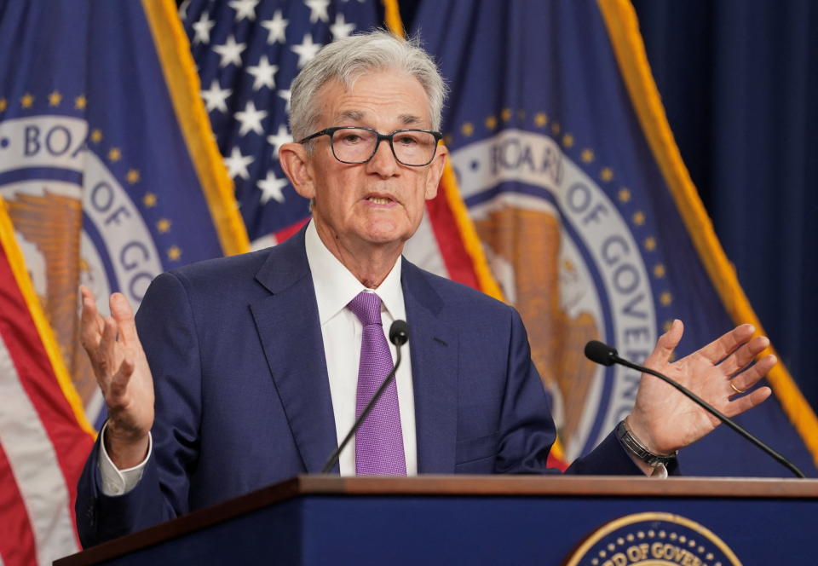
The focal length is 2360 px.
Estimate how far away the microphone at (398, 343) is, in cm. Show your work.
Opposite edges: (402, 320), (330, 472)
Real span across the view ≈ 26.7 cm
Apparent span = √((402 - 330)² + (472 - 320)²) = 168 px
Distance = focal length · real span / apparent span = 2360 · 26.7 / 168 = 375.1 cm
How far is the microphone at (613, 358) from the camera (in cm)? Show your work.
Opposite edges: (583, 348), (802, 472)
Real span across the view ≈ 42.5 cm
Apparent span = √((802 - 583)² + (472 - 348)²) = 252 px
Distance = focal length · real span / apparent span = 2360 · 42.5 / 252 = 398.0 cm
